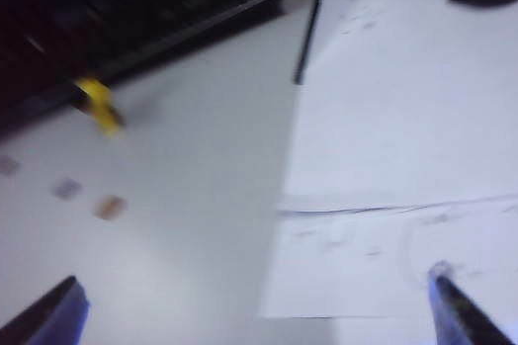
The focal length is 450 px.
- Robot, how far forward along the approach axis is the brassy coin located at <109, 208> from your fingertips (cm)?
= 18.4
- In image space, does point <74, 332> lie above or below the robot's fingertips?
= below
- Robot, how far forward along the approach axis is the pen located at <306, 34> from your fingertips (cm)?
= 35.5
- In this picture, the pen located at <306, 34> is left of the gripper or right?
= right
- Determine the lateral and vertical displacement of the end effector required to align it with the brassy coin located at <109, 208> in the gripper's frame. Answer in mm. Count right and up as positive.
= -137, -160
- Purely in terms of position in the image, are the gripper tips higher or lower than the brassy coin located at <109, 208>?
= lower
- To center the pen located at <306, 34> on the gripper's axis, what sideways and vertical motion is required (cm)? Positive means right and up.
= 1.0, -9.0
